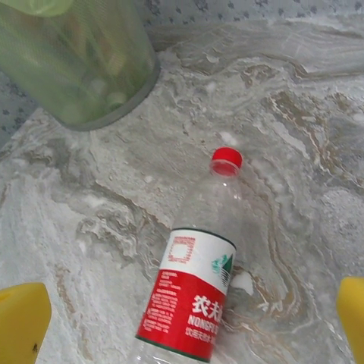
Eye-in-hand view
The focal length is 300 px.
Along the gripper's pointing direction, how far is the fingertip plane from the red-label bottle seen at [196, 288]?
Something like 3.8 in.
